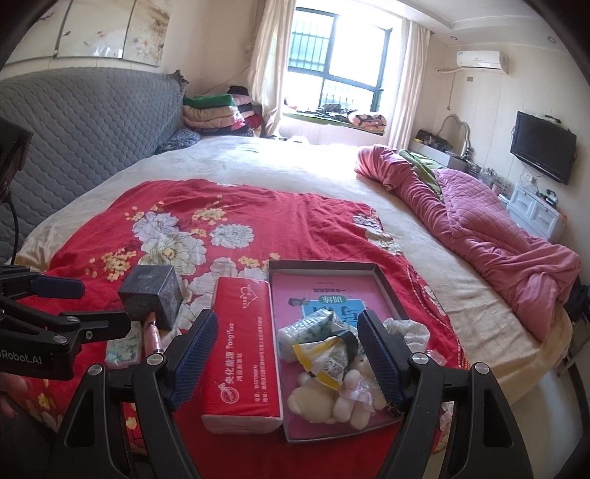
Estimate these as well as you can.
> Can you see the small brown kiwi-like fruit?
no
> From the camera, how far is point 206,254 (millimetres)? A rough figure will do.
443
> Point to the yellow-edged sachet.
323,363
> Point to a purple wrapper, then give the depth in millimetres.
not in this picture
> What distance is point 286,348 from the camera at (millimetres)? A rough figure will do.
254
